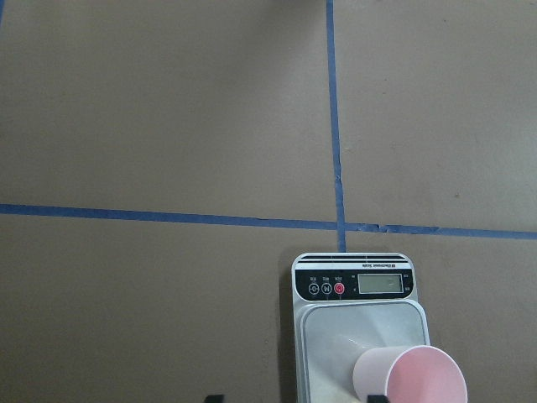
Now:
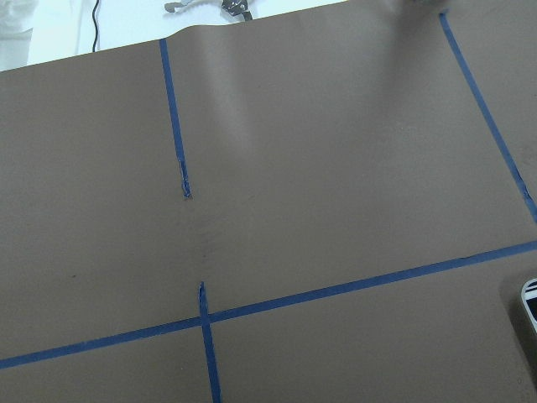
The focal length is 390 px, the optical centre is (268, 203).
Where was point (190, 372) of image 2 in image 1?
out of view
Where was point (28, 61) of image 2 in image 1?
out of view
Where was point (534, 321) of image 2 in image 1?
[294, 290]
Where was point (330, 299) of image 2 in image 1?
[109, 221]
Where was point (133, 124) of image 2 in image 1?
out of view
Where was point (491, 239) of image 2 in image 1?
[290, 209]
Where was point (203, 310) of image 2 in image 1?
out of view
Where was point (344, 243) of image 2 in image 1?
[146, 172]
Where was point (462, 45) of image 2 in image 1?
[338, 24]
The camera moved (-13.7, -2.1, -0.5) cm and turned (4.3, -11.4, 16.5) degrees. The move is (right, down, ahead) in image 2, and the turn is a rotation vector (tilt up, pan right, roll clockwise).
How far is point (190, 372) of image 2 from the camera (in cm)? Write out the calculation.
Match in image 1: out of view, so can't triangulate
Depth by eye ≈ 41.9 cm
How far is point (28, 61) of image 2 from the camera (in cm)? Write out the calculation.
Match in image 1: out of view, so can't triangulate
Depth by eye ≈ 67.5 cm
